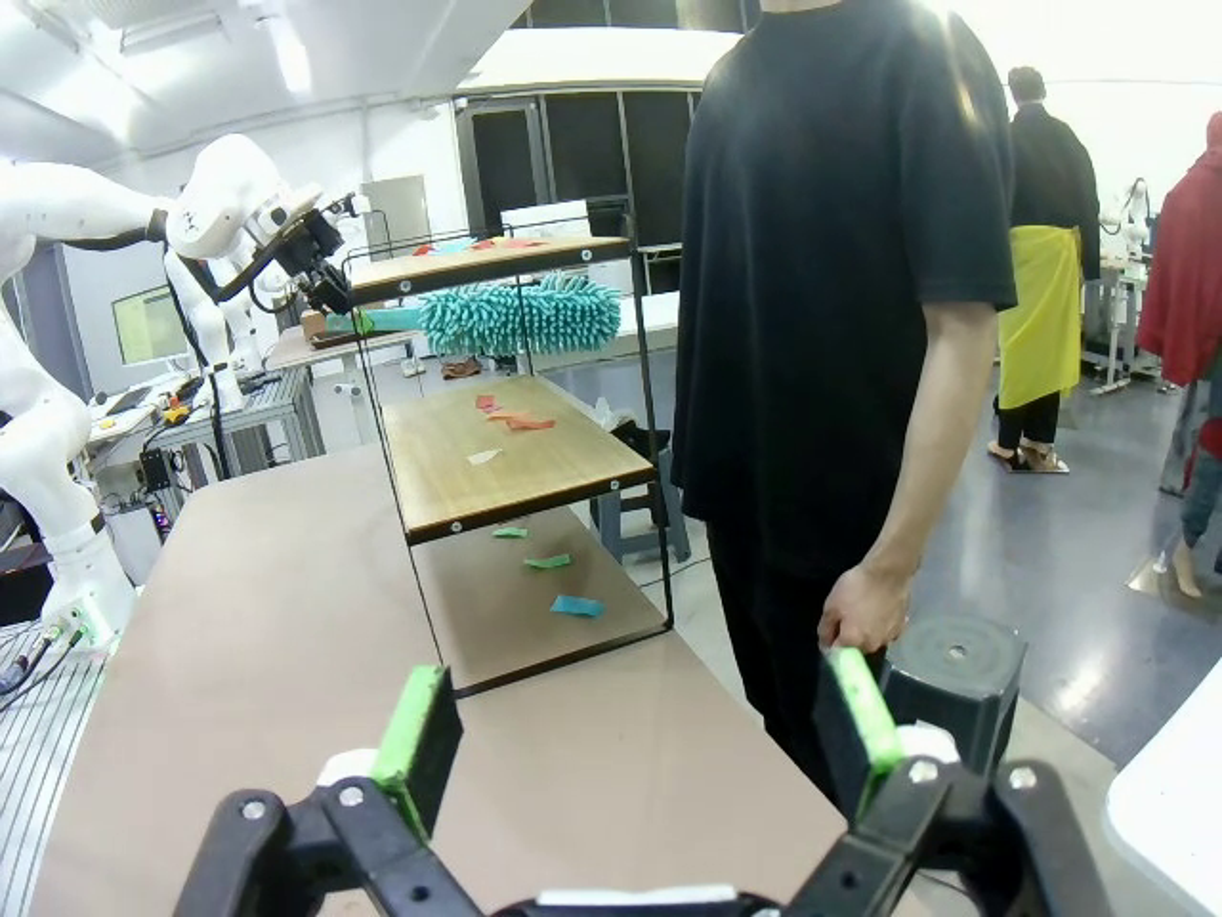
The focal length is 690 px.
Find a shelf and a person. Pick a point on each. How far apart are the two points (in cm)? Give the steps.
Shelf: at (535, 478), depth ≈ 55.6 cm
Person: at (839, 287), depth ≈ 58.6 cm
Difference in the image plane ≈ 32.1 cm
Depth difference = 58.6 - 55.6 = 3.0 cm
Total distance = √(difference in the image plane² + depth difference²) = √(32.1² + 3.0²) = 32.2 cm
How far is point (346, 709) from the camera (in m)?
0.545
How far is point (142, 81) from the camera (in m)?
3.112
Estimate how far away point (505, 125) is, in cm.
619.6
